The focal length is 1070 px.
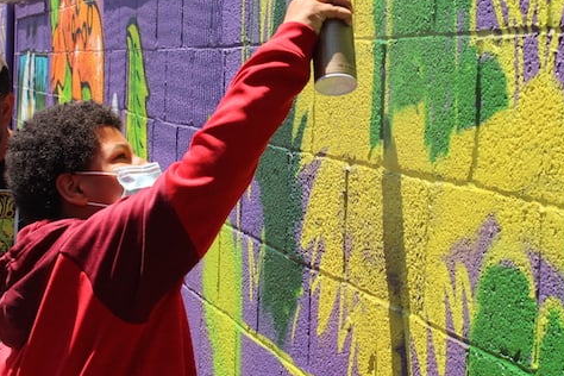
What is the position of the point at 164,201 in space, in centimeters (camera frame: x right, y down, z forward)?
(-23, 3, 209)

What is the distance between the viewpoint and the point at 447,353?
2.48 m

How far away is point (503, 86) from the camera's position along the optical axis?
223cm

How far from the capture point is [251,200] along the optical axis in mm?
3799

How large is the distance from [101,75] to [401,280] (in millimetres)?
3777

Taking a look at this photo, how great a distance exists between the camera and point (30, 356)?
2266mm

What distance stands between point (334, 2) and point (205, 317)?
7.37ft

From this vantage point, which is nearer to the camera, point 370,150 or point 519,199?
point 519,199

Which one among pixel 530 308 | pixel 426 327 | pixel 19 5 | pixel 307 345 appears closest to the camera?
pixel 530 308

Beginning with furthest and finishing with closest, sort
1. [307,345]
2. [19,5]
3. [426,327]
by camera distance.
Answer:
1. [19,5]
2. [307,345]
3. [426,327]

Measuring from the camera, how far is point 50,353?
88.2 inches

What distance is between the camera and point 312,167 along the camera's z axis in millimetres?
3274

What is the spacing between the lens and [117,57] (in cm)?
572

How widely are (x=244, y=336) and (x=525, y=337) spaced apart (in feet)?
5.95

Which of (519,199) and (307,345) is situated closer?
(519,199)

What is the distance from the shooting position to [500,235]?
7.38 feet

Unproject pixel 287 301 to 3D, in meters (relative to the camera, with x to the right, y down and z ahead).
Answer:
(0.02, 0.36, 3.44)

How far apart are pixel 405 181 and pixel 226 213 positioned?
2.05ft

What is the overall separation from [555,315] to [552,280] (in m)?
0.07

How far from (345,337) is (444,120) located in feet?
2.67

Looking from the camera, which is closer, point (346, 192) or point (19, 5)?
point (346, 192)

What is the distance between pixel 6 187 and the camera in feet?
11.5

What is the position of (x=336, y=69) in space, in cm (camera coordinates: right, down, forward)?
(11, -24, 216)
